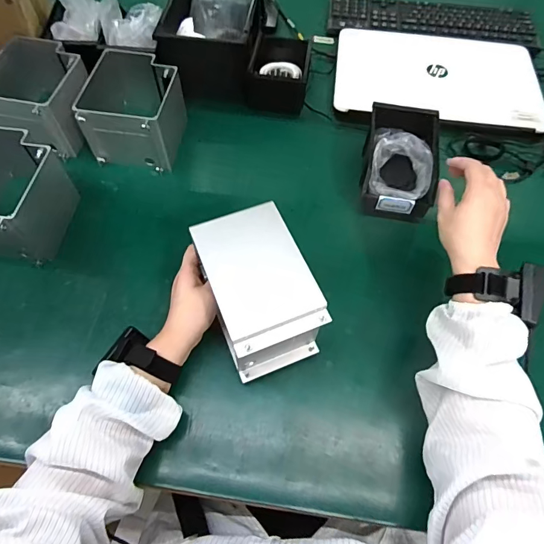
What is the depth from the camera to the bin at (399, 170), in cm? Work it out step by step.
Edge pixels: (401, 106), (401, 220)
True size across the view: about 17.8 cm
Apparent size = 220 - 106 = 114 px
Focal length: about 390 px
Depth = focal length * true size / apparent size = 390 * 17.8 / 114 = 60.9 cm
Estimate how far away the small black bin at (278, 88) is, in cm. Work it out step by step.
Edge pixels: (285, 37), (272, 113)
True size across the view: about 14.0 cm
Apparent size = sqrt((285 - 272)^2 + (113 - 37)^2) = 77 px
Depth = focal length * true size / apparent size = 390 * 14.0 / 77 = 70.9 cm
